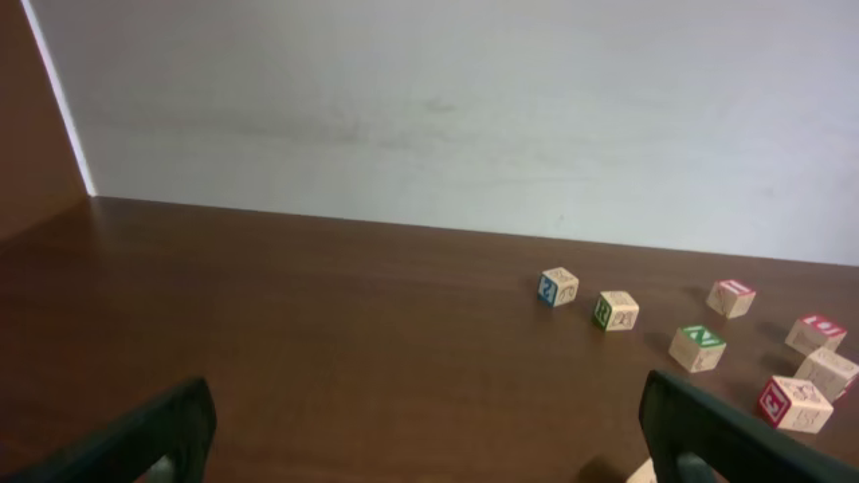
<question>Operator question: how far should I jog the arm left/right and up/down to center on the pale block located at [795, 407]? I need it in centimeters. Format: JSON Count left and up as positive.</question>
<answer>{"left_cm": -28.7, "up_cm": -19.3}</answer>
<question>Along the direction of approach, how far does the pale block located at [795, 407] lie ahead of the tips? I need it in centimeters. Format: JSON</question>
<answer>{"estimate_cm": 17.7}</answer>
